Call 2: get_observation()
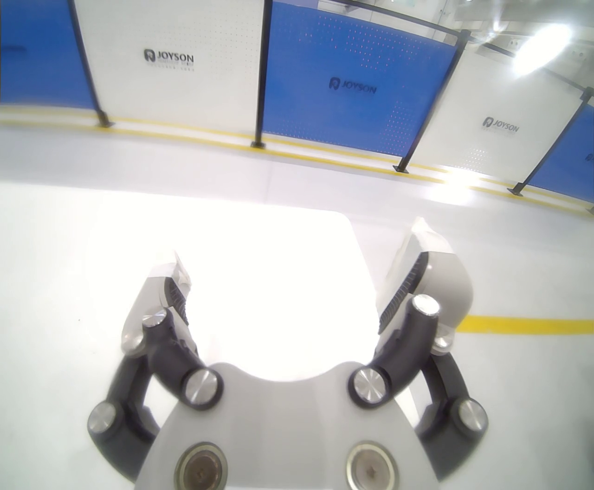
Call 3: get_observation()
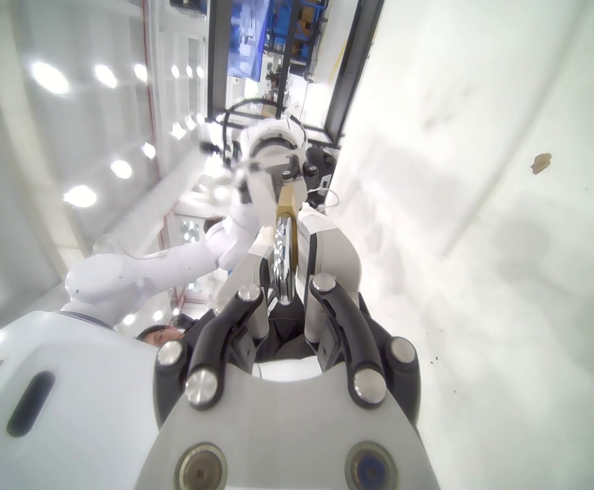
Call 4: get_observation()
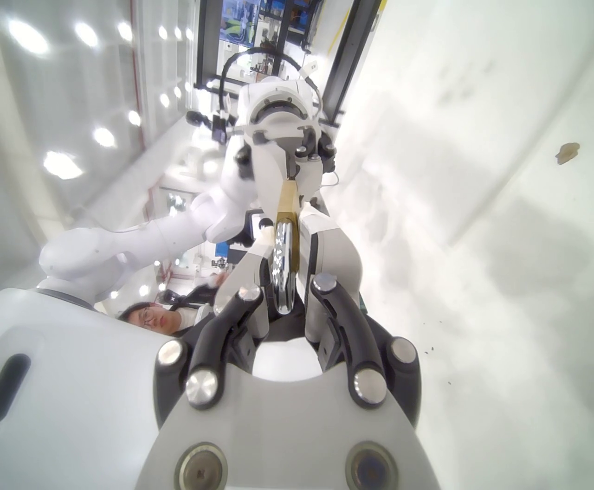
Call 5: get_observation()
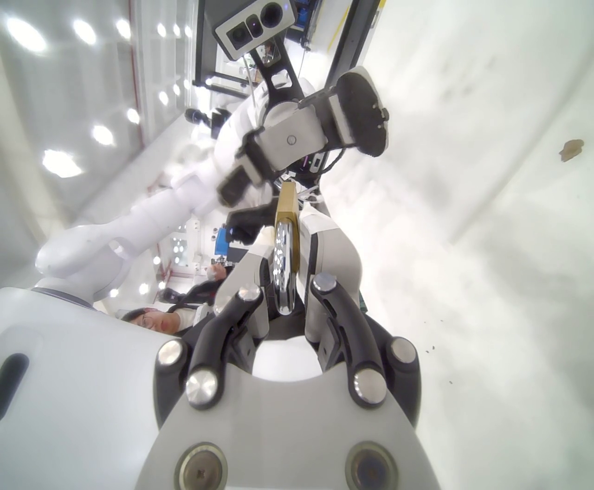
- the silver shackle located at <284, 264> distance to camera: 0.10m
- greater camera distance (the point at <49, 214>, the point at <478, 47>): the point at <49, 214>
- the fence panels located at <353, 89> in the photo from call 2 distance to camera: 1.73m
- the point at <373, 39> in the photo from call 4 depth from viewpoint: 0.40m
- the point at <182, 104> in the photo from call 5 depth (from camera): 5.41m
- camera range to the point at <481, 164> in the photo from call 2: 2.10m
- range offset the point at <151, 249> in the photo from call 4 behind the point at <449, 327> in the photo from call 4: 0.25m
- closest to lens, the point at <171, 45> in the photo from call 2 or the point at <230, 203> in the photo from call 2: the point at <230, 203> in the photo from call 2
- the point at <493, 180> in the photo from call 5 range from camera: 0.17m
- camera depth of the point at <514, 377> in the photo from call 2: 0.96m
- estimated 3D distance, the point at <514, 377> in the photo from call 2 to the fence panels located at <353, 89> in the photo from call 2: 2.08m
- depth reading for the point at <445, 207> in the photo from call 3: 0.21m
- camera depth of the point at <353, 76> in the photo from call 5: 0.14m
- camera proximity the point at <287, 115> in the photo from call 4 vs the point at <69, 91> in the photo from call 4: the point at <287, 115> in the photo from call 4
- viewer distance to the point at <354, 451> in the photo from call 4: 0.05m
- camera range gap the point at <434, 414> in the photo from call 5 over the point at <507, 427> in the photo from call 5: 0.05m
